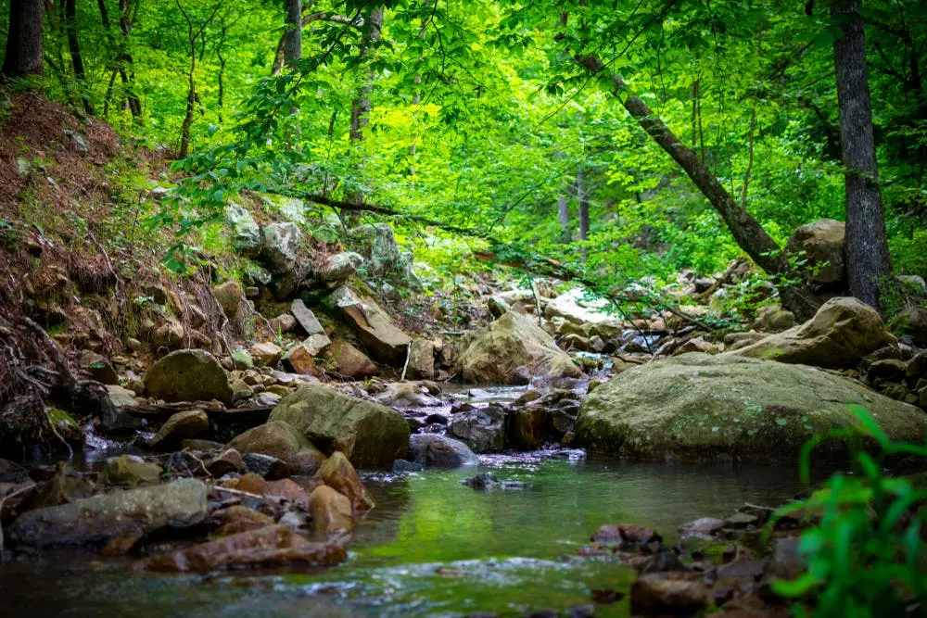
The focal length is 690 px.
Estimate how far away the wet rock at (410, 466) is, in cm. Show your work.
Endpoints: (392, 467), (423, 467)
Physical span ≈ 26.7 cm
Span in pixels = 423 − 392 = 31 px
Depth = focal length × physical span ÷ span in pixels = 690 × 26.7 ÷ 31 = 594.3 cm
